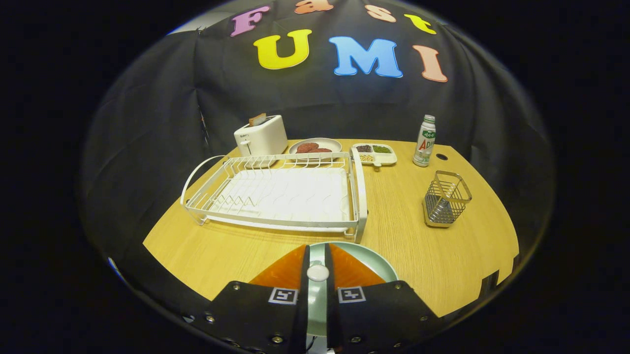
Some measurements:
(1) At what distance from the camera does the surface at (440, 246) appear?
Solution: 22.5 cm
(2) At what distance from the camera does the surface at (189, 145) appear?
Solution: 72.1 cm
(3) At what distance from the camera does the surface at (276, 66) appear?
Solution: 60.4 cm
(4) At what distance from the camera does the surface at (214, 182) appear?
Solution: 51.7 cm
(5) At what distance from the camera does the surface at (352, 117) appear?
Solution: 76.4 cm
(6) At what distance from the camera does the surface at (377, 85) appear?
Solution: 63.1 cm
